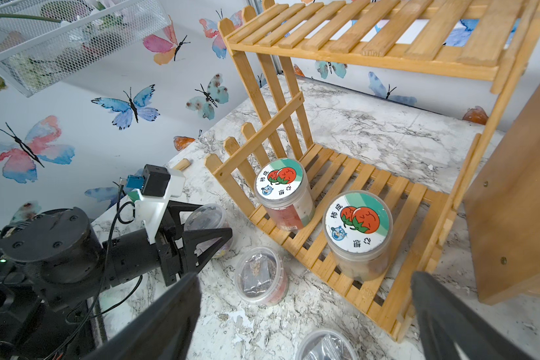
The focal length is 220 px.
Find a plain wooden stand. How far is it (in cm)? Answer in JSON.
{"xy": [483, 61], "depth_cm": 12.6}
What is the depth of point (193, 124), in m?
0.722
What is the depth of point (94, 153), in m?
0.567
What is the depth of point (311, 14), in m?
0.259
